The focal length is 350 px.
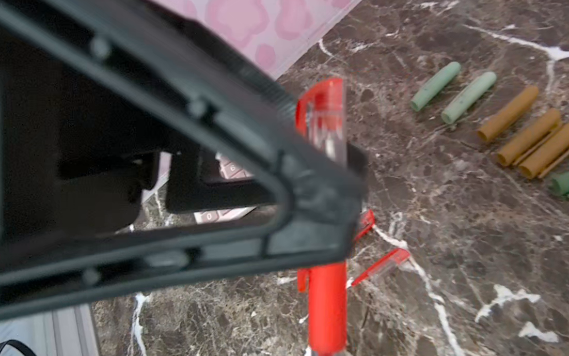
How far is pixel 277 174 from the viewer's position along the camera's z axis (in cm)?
6.1

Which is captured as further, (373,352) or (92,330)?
(92,330)

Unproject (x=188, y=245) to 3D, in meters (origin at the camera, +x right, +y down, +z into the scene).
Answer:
(-0.017, 0.012, 0.064)

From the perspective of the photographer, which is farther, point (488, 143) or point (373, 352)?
point (488, 143)

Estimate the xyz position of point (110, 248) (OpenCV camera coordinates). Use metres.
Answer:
(-0.031, 0.012, 0.065)

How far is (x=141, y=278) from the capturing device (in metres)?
0.066

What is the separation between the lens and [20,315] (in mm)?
66

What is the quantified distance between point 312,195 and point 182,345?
314 mm

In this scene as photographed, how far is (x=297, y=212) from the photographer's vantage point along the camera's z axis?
0.205ft

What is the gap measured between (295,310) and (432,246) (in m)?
0.124

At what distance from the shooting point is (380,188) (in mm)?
312

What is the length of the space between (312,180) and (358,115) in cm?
32.8

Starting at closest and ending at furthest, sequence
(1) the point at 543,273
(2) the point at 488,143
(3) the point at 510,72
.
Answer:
(1) the point at 543,273 < (2) the point at 488,143 < (3) the point at 510,72

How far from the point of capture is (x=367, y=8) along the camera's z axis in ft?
1.520

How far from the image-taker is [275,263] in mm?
64

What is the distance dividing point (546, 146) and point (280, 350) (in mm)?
257

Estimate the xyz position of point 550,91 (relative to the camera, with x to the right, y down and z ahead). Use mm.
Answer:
(231, -70, 284)

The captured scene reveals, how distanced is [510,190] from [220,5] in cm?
40.5

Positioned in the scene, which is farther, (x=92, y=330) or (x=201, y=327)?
(x=92, y=330)

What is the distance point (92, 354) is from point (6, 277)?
1.222 feet

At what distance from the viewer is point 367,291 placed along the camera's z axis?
26.8cm

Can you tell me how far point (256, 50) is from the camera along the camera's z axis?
533 millimetres

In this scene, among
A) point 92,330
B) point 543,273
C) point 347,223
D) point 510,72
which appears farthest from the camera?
point 92,330
